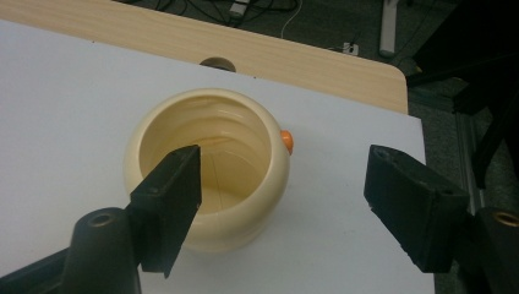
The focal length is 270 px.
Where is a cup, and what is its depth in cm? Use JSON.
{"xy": [213, 119], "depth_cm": 19.9}
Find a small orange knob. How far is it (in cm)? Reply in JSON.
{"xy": [287, 137], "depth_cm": 17.2}
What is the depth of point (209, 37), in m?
0.361
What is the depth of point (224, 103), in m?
0.184
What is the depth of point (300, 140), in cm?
27.7
